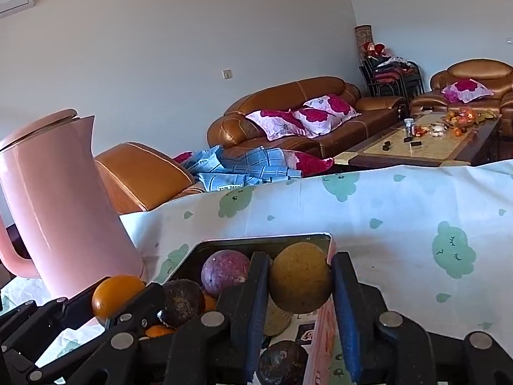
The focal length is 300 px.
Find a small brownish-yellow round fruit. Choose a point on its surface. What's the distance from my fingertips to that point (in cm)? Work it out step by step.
Where the fingertips would meet: at (300, 266), depth ≈ 12.9 cm
Small brownish-yellow round fruit: at (300, 278), depth ≈ 10.5 cm
Forward = object depth - fingertip depth = 10.5 - 12.9 = -2.4 cm
Right of the fingertips ≈ 0.0 cm
Down from the fingertips ≈ -0.2 cm
Straight-line distance = sqrt(forward^2 + right^2 + down^2) = sqrt((-2.4)^2 + 0.0^2 + (-0.2)^2) = 2.4 cm
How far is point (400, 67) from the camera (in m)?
3.65
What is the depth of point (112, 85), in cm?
200.6
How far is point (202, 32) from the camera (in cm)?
253.1
